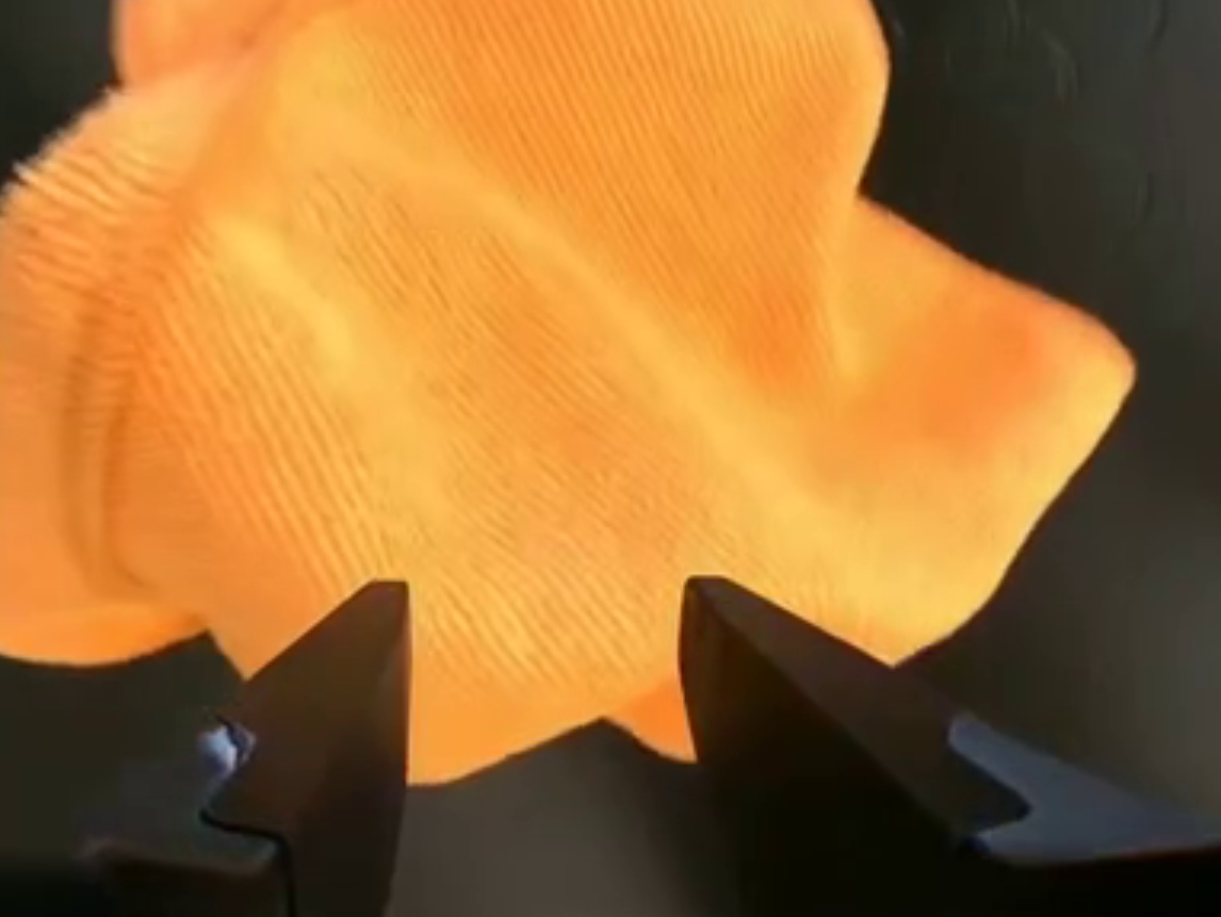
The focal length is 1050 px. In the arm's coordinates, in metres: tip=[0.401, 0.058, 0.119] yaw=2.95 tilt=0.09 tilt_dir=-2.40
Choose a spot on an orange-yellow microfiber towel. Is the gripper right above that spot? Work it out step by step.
Orange-yellow microfiber towel: pixel (481, 305)
Where the gripper would land: (522, 486)
Gap right in the picture ≈ -0.006 m
Gap up in the picture ≈ 0.025 m
Picture right, in the arm's axes = (cos(yaw), sin(yaw)) = (cos(2.95), sin(2.95)) = (-0.982, 0.190)
Picture up, in the arm's axes = (-sin(yaw), cos(yaw)) = (-0.190, -0.982)
Move = gap right * picture right + gap up * picture up = -0.006 * (-0.982, 0.190) + 0.025 * (-0.190, -0.982) = (0.001, -0.026) m
New position = tip + move = (0.401, 0.058) + (0.001, -0.026) = (0.402, 0.032) m
Distance to move = sqrt(0.001^2 + (-0.026)^2) = 0.026 m
Lined up (within 0.02 m)? 0.026 >= 0.02, so no
